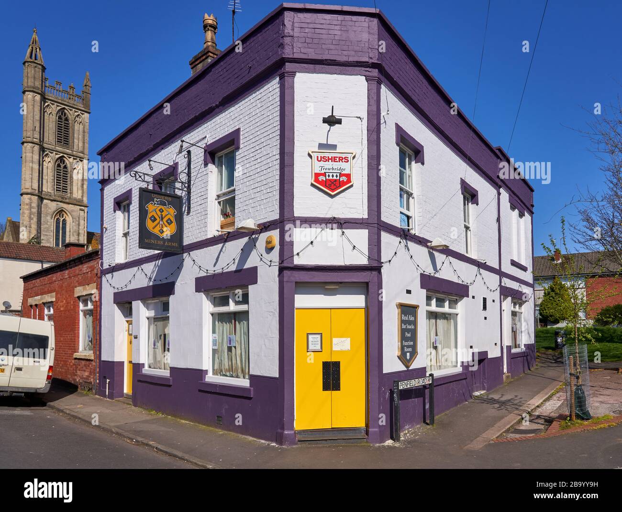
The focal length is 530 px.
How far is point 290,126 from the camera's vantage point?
10.1 metres

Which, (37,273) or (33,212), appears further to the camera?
(33,212)

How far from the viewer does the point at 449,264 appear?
13680mm

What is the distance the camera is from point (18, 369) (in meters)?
14.8

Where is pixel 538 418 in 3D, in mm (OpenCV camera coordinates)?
(5095, 3651, 11930)

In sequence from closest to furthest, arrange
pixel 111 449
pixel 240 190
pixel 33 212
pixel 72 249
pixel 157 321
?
pixel 111 449, pixel 240 190, pixel 157 321, pixel 72 249, pixel 33 212

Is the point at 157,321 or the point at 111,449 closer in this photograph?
the point at 111,449

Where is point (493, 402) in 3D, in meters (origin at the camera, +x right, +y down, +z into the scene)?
(4.79, 3.86, 13.96)

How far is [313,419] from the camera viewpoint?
9.65m

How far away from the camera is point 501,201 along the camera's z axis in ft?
62.2

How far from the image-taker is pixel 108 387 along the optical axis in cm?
1603

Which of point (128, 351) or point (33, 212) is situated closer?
point (128, 351)

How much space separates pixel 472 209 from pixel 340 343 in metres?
8.06

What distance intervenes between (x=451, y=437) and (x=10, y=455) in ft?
25.5

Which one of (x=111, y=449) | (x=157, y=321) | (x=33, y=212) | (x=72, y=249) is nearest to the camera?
(x=111, y=449)

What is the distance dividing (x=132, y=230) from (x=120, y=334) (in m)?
3.23

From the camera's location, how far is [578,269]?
13.0 m

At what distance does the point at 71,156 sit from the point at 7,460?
78715 mm

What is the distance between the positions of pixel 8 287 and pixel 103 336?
1667 cm

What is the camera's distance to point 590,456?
27.4 feet

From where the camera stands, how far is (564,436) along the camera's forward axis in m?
9.81

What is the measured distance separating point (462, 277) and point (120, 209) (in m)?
10.5

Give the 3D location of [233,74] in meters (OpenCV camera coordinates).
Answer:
(-1.72, -4.00, 11.73)
